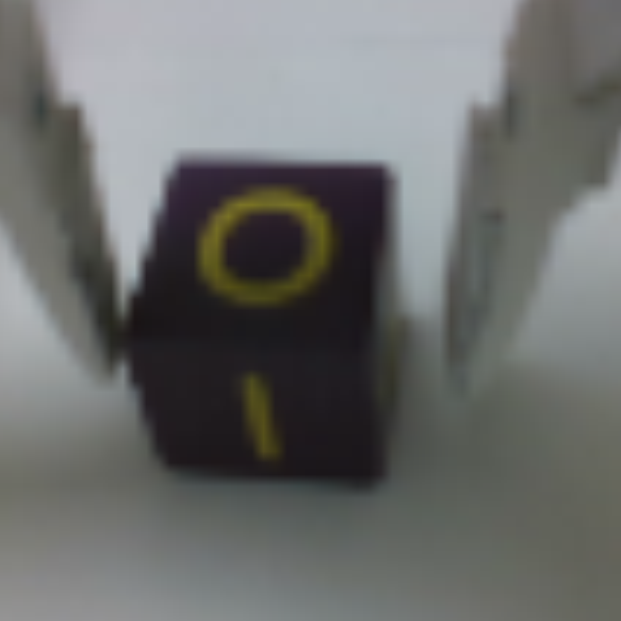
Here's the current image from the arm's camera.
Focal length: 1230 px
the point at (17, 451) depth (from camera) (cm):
19.5
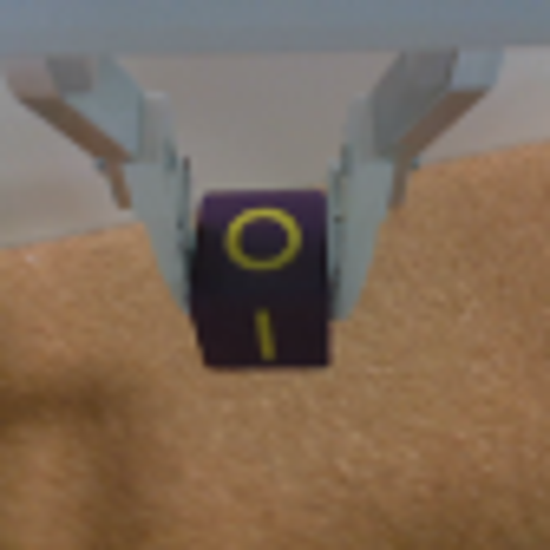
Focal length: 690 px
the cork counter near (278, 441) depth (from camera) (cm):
38.3
